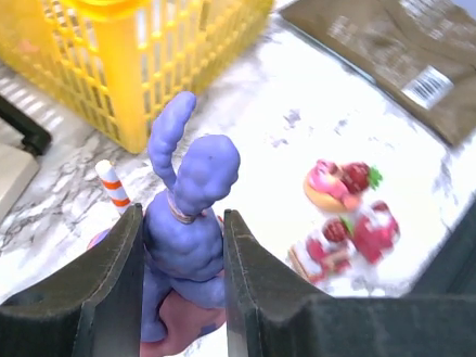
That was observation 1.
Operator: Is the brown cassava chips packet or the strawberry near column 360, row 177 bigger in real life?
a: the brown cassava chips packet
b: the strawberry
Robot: a
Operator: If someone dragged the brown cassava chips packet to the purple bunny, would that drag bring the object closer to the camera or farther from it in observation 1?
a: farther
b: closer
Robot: b
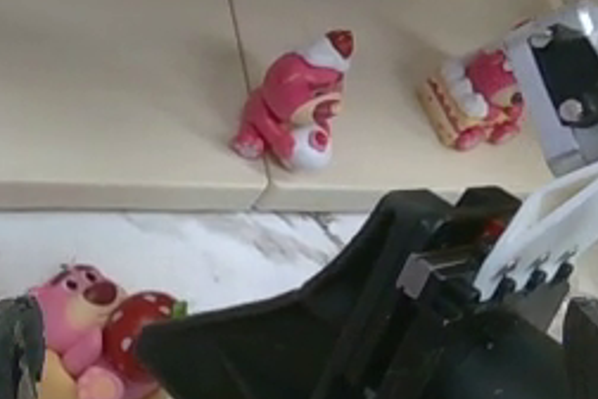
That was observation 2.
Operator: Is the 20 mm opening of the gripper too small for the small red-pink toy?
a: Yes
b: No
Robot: a
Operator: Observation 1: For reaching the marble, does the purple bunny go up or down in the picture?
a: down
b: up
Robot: b
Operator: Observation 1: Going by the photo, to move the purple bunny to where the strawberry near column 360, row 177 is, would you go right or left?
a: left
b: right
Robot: b
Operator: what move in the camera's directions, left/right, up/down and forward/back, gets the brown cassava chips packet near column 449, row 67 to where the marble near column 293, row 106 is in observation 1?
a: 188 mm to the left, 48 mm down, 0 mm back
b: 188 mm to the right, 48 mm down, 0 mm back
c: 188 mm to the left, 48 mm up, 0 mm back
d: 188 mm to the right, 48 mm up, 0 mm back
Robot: a
